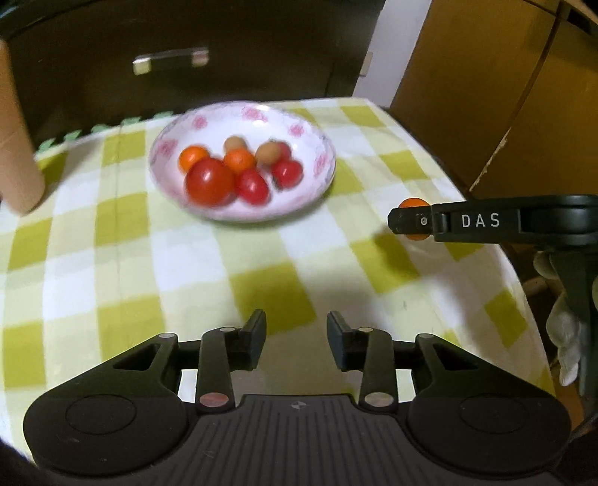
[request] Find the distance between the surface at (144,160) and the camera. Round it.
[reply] 26 centimeters
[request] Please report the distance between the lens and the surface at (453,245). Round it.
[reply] 27 centimeters
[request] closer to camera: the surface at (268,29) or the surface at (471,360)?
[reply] the surface at (471,360)
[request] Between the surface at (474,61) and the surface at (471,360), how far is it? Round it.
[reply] 81 centimeters
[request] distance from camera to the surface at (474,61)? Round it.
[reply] 50 centimeters
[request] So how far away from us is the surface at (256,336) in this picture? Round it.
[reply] 12 centimeters
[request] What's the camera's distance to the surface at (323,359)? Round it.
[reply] 19 centimeters
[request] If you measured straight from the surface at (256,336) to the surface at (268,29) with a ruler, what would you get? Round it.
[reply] 34 centimeters
